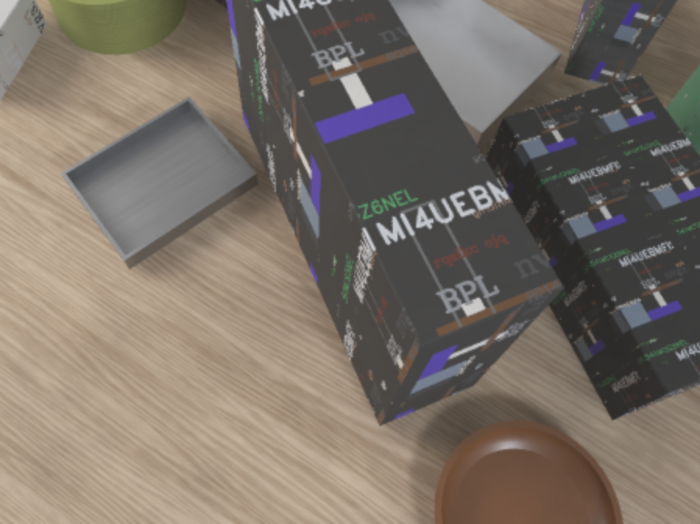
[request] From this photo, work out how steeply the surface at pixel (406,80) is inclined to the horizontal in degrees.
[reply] ~0°.
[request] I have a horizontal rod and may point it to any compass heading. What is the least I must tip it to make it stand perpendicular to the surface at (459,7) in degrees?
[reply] ~0°.
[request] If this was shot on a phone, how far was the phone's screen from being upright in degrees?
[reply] ~66°.
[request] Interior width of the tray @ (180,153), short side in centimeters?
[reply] ~7.0 cm.
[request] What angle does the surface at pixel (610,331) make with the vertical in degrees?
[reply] ~0°.
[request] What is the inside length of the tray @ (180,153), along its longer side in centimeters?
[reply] ~9.0 cm.
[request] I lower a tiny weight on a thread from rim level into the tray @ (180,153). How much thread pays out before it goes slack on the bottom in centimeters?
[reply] ~1.1 cm.
